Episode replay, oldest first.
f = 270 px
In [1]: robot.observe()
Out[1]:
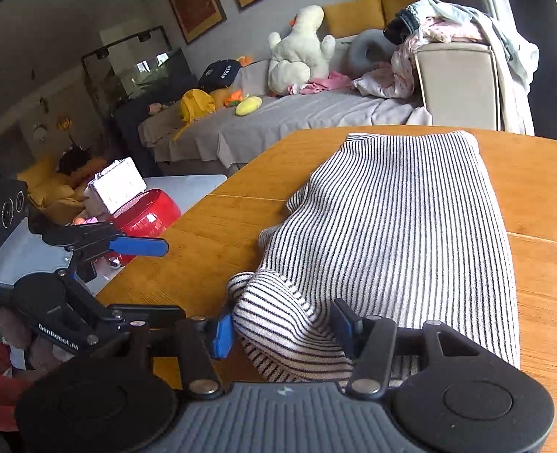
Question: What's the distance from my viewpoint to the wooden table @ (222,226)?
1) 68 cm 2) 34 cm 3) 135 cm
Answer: 2)

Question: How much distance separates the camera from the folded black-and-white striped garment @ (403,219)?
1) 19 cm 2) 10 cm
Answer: 1)

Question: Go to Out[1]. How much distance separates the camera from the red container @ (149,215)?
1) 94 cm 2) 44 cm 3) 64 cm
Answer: 3)

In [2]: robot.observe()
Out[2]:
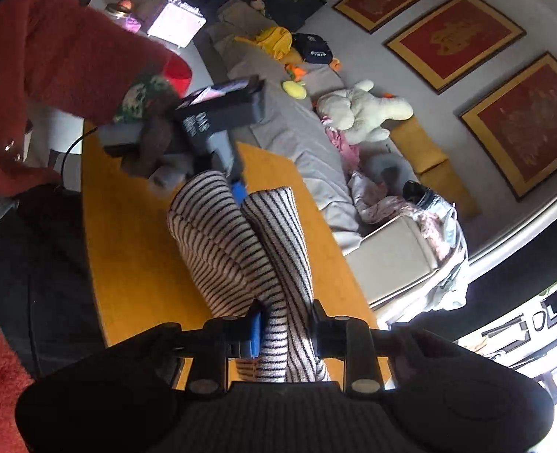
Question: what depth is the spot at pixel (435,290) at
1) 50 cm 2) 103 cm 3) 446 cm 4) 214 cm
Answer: 2)

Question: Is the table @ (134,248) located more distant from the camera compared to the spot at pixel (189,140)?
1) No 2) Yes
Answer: 2)

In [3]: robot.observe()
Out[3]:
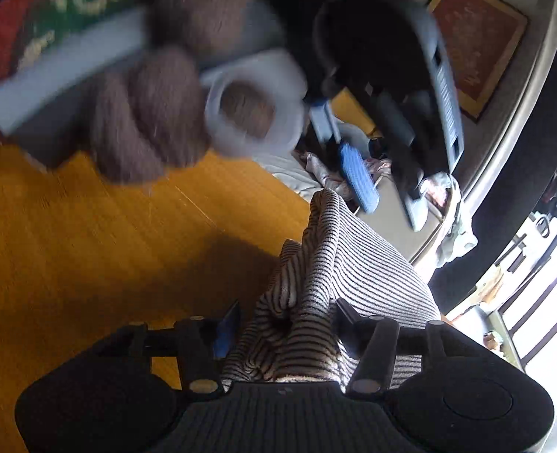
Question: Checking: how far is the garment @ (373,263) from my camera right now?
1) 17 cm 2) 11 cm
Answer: 1)

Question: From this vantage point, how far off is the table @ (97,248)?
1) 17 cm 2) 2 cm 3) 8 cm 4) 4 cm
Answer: 1)

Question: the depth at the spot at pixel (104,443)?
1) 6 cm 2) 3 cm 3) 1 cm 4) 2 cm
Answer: 2)

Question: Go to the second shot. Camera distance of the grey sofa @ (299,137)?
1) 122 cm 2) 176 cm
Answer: 1)

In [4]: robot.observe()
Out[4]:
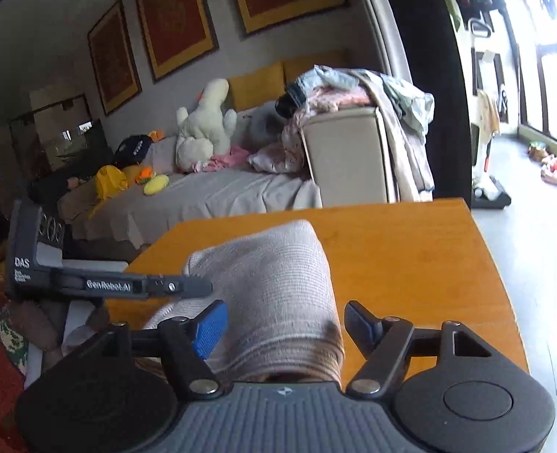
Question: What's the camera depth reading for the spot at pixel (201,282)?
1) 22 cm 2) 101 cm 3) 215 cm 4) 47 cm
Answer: 1)

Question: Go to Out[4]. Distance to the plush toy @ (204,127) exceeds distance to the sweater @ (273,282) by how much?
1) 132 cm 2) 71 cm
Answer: 1)

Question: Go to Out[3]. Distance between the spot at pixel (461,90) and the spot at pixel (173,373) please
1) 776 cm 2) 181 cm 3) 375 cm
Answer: 2)

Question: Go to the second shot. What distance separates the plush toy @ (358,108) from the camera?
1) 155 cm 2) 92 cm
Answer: 1)

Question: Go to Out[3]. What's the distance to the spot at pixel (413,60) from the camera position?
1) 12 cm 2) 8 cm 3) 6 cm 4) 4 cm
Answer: 2)

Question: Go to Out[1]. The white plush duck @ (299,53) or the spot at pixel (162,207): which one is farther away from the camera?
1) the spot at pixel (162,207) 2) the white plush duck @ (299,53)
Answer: 2)

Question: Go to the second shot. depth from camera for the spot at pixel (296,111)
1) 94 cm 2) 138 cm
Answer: 2)

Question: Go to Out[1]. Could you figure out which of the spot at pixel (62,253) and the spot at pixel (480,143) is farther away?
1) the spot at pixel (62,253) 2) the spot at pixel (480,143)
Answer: 2)

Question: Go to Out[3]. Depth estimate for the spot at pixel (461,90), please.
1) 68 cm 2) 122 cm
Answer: 2)

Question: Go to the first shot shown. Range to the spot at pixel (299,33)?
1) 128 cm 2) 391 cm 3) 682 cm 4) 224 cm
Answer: 1)

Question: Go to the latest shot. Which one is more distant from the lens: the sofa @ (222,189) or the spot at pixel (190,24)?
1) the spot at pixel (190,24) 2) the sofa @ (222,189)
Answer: 1)

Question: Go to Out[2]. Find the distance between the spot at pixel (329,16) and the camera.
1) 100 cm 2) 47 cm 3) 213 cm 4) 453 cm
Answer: 3)

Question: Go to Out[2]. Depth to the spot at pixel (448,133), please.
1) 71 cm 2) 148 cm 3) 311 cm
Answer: 2)

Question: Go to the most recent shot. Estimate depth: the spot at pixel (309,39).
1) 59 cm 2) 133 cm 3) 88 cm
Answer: 2)

